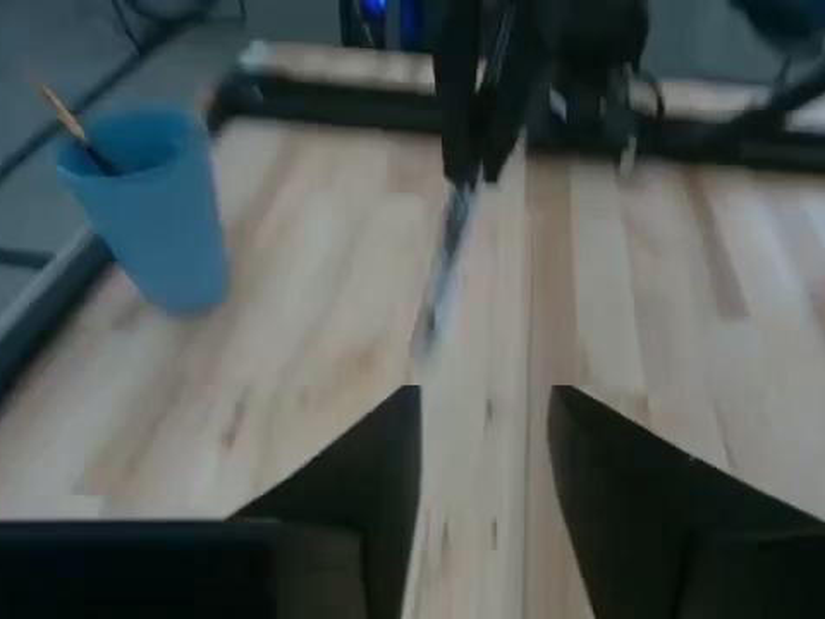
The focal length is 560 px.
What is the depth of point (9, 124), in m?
2.128
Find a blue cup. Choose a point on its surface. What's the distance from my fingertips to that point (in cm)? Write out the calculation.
Where the fingertips would meet: at (496, 412), depth ~ 11.0 cm
Blue cup: at (150, 207), depth ~ 31.6 cm
Forward = object depth - fingertip depth = 31.6 - 11.0 = 20.6 cm
Right of the fingertips ~ -17.8 cm
Down from the fingertips ~ -8.0 cm
Total distance = sqrt(forward**2 + right**2 + down**2) = sqrt(20.6**2 + (-17.8)**2 + (-8.0)**2) = 28.4 cm
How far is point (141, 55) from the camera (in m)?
2.553
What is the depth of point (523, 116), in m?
0.152
